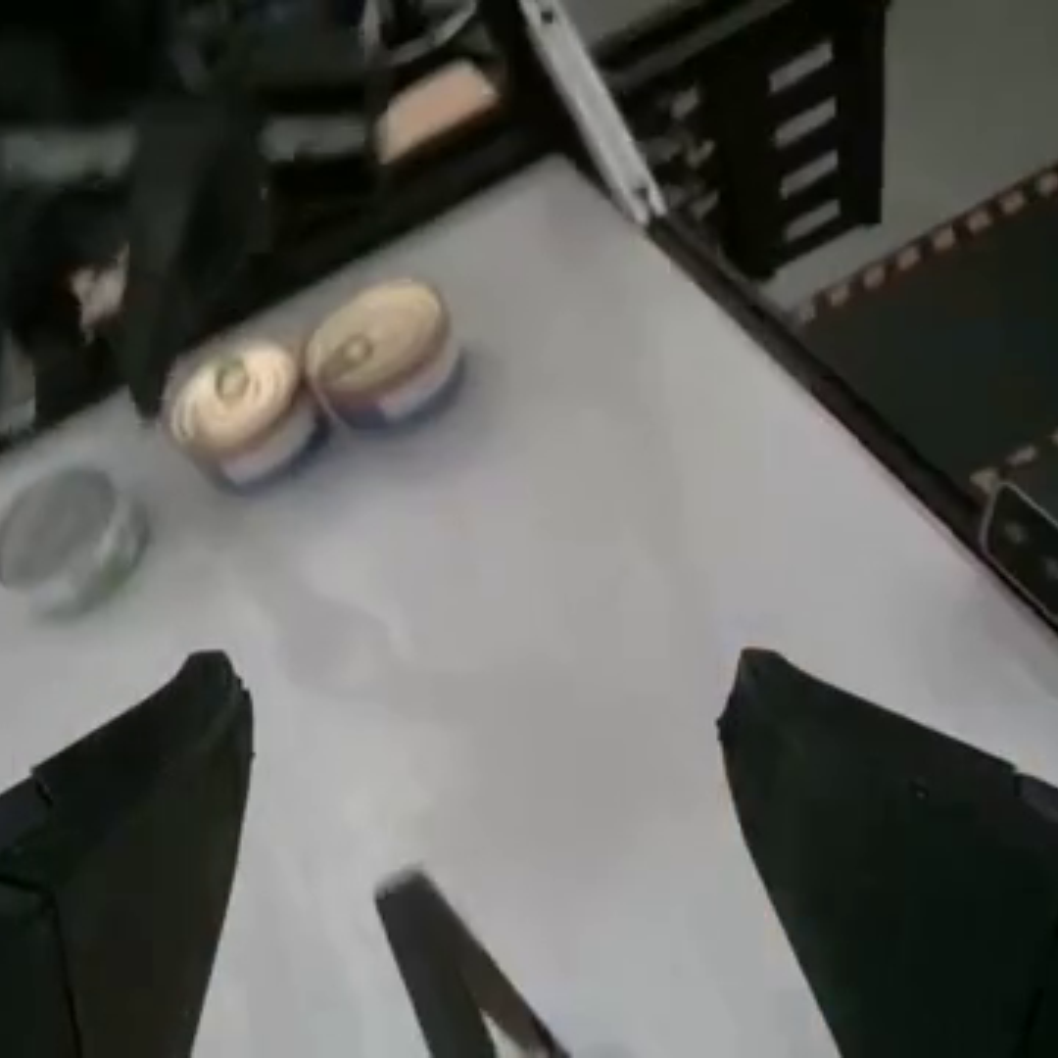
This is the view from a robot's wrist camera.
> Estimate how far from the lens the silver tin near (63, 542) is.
53 centimeters
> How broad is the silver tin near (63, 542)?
8 centimeters
